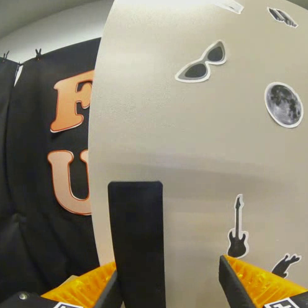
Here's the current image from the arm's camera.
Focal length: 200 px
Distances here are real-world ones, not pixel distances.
- Compute the norm of the vector from pixel (9, 186) to pixel (59, 76).
- 63.6 cm
- Compute the norm of the vector from pixel (82, 189) to pixel (85, 223).
- 15.3 cm
- Compute the norm of the vector from pixel (74, 165) to pixel (82, 238).
- 33.3 cm
- is pixel (59, 76) behind pixel (82, 238) depth-wise
Answer yes or no.
- Yes
